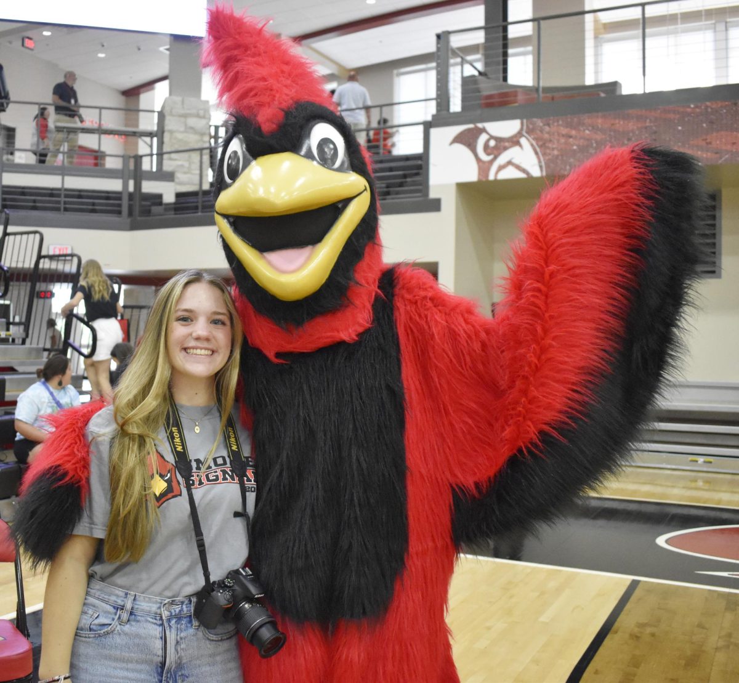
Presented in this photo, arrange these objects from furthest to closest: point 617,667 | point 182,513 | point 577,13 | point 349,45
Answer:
point 349,45
point 577,13
point 617,667
point 182,513

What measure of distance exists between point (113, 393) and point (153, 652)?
0.47 meters

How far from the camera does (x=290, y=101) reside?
1.52m

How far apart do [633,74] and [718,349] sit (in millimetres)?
5088

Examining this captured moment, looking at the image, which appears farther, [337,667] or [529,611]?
[529,611]

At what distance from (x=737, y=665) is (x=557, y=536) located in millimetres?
1994

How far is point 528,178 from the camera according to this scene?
7.28m

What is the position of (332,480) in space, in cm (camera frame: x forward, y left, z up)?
(142, 7, -26)

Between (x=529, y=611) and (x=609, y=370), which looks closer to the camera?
(x=609, y=370)

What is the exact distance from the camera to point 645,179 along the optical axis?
138cm

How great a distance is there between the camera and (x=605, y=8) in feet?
21.2

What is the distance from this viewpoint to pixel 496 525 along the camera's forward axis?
1458 mm

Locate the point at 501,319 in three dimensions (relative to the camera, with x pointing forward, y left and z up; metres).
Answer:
(1.47, -0.26, 0.04)

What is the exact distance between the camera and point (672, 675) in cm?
286

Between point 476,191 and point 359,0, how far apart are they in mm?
5906

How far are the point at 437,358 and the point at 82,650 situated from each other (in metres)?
0.84

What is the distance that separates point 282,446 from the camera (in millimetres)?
1438

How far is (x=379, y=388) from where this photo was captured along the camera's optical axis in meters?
1.46

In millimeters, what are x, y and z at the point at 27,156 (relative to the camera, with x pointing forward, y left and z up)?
(14461, 6610, 3570)

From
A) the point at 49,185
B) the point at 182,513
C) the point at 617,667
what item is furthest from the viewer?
the point at 49,185

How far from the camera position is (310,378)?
148 cm

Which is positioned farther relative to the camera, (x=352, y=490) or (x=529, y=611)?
(x=529, y=611)

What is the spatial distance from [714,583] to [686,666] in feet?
3.76
